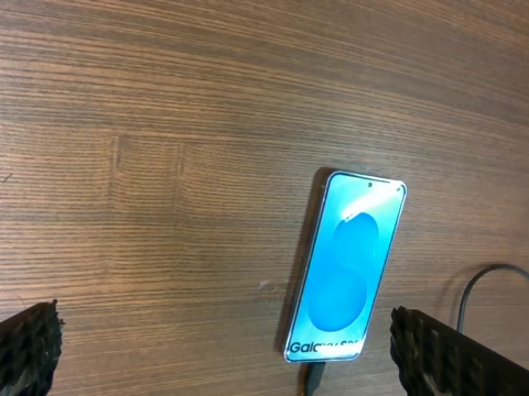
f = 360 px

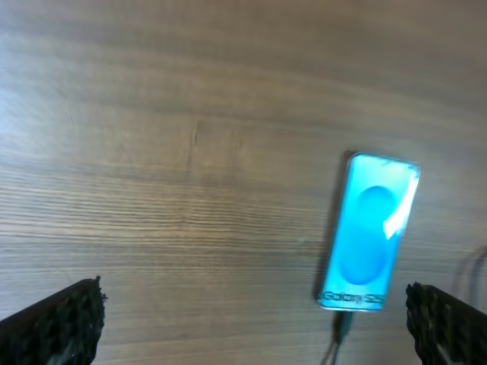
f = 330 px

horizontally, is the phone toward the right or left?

right

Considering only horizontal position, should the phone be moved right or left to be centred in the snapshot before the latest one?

left

